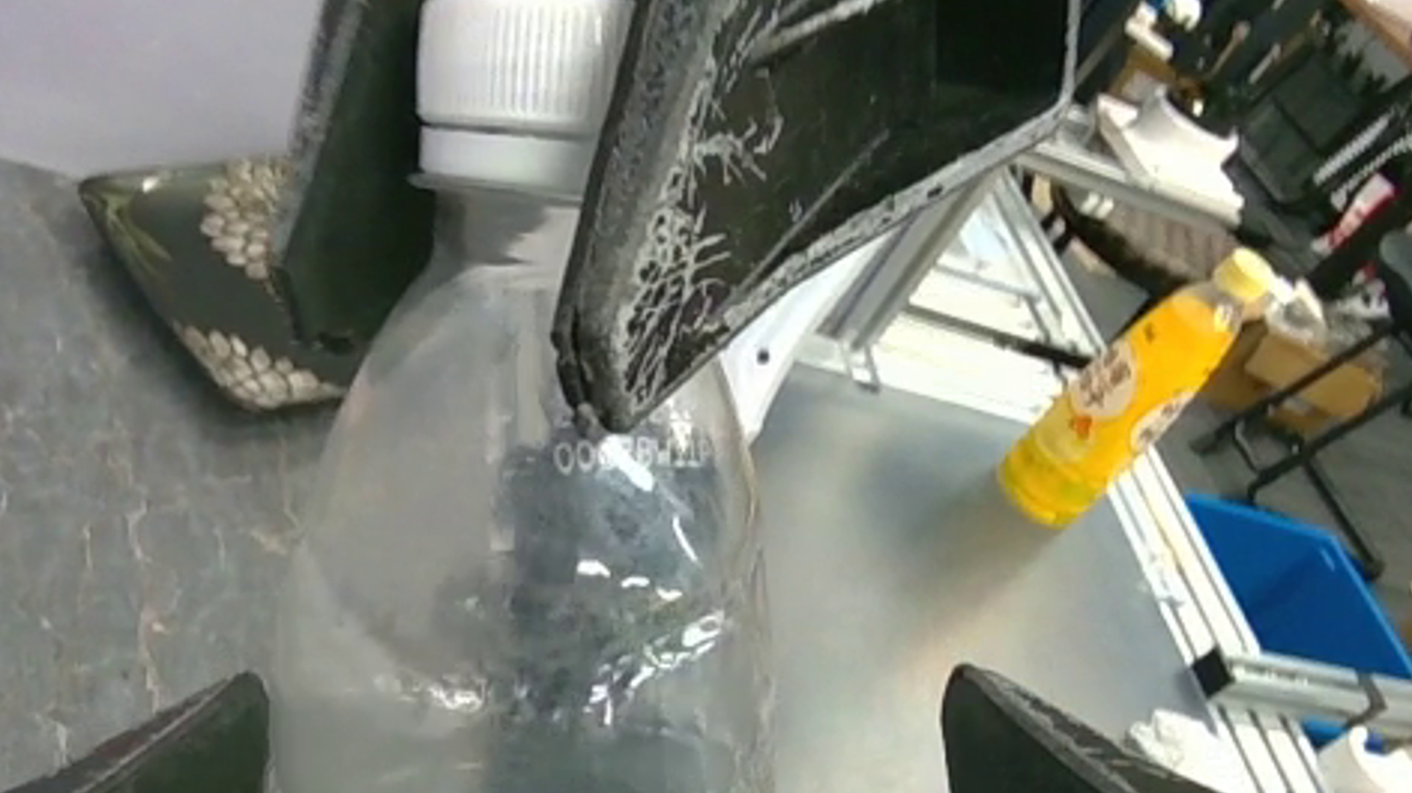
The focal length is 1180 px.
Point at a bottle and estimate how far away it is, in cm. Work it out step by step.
Position in the image: (522, 788)
Endpoints: (286, 618), (768, 628)
Size in pixels = √((768 - 286)² + (628 - 618)²) = 482 px
True size ≈ 5.2 cm
Depth = focal length · true size / size in pixels = 1180 · 5.2 / 482 = 12.7 cm
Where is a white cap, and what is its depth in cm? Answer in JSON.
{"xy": [516, 58], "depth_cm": 11.2}
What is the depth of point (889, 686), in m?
0.679
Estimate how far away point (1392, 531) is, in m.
2.858
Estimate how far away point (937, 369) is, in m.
0.919
